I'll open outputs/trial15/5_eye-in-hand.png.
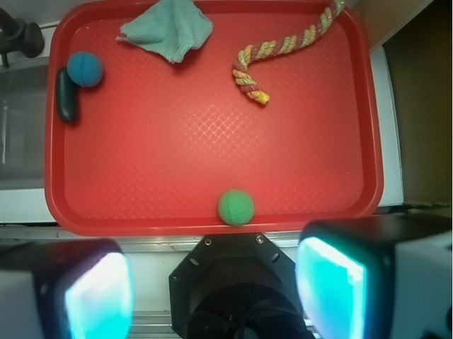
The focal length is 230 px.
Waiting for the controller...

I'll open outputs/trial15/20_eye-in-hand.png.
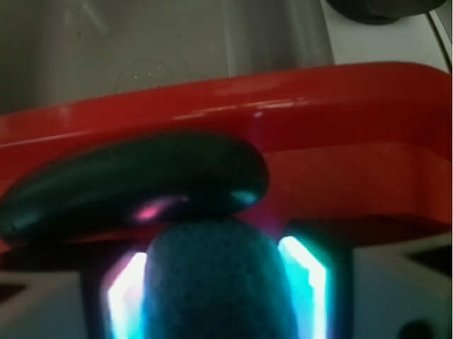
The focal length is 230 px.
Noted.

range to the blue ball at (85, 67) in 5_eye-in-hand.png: 25.4cm
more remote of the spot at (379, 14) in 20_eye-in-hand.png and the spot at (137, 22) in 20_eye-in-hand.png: the spot at (137, 22) in 20_eye-in-hand.png
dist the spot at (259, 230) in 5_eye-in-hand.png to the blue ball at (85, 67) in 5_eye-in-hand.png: 27.3cm
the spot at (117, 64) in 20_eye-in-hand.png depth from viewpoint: 14.3cm
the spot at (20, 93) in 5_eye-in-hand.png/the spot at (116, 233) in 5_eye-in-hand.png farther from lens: the spot at (20, 93) in 5_eye-in-hand.png
